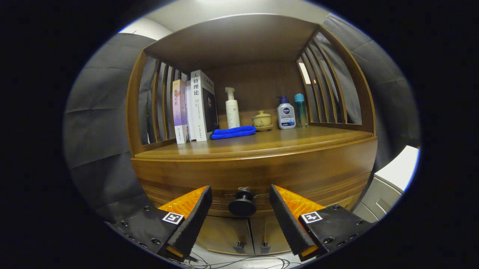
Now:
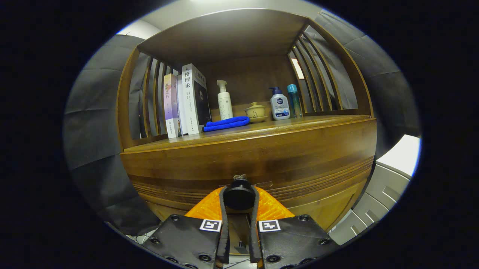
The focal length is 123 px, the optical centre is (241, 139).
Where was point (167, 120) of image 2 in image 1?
[176, 126]
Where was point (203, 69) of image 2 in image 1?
[211, 74]
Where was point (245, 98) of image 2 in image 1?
[252, 103]
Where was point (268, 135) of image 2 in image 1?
[271, 155]
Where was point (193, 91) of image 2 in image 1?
[202, 99]
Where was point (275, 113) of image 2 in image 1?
[281, 123]
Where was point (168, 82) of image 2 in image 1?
[177, 88]
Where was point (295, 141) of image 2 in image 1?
[296, 160]
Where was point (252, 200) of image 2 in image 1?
[253, 210]
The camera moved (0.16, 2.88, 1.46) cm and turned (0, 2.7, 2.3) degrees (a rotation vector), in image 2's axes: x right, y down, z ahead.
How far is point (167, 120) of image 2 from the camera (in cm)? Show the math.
In image 1: (176, 126)
Lens distortion: too large to triangulate
Estimated depth ≈ 31.5 cm
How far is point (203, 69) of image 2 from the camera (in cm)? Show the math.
In image 1: (211, 74)
Lens distortion: too large to triangulate
Estimated depth ≈ 46.8 cm
